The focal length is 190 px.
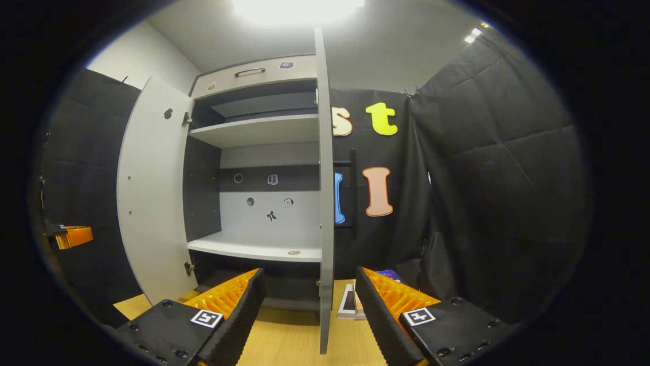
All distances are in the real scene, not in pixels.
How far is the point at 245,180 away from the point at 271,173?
12.9 cm

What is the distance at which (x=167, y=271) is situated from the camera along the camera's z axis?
338 mm

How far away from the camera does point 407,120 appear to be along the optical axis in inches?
43.82

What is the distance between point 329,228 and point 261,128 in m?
0.485

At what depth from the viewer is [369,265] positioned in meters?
1.006

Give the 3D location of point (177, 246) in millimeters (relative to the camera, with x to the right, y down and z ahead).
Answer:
(-478, 230, 421)

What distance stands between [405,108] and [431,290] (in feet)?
4.368

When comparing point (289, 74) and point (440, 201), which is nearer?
point (289, 74)

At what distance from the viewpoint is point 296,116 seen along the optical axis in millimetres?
512

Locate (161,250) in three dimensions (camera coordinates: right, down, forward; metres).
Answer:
(-0.479, 0.220, 0.343)

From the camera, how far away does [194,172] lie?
565mm

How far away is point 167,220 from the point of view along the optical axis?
400mm

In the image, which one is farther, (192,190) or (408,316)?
(192,190)

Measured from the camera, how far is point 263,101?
0.649 m

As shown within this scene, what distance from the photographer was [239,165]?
0.761 m

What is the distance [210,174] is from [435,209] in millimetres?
1162

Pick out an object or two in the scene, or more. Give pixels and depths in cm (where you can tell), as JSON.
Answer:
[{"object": "flat packet", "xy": [350, 303], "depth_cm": 61.9}, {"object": "wooden floor", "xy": [286, 350]}]

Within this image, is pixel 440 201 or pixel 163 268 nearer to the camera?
pixel 163 268
